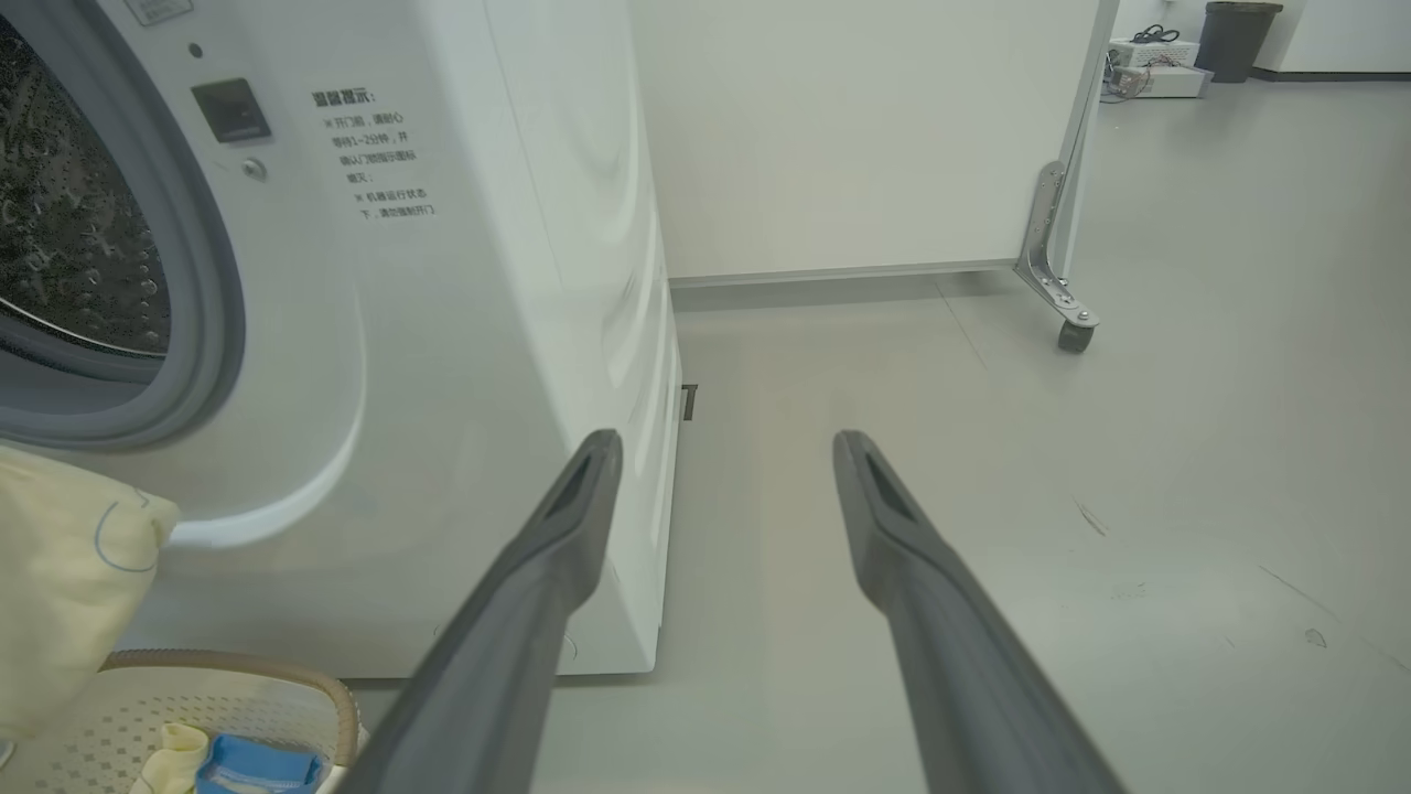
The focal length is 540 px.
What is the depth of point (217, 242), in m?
0.241
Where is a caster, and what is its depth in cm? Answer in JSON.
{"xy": [1075, 334], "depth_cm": 81.1}
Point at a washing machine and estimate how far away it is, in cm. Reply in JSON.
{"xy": [335, 299], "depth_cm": 25.6}
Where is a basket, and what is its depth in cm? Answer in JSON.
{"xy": [257, 698], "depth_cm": 40.6}
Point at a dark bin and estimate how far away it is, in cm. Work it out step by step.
Location: (1237, 42)
Endpoints: (1202, 34), (1261, 45)
Apparent span = √((1261 − 1202)² + (45 − 34)²) = 60 px
Real span ≈ 23.8 cm
Depth = focal length × real span ÷ apparent span = 540 × 23.8 ÷ 60 = 214.2 cm
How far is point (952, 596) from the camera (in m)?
0.075
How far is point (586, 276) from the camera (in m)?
0.348
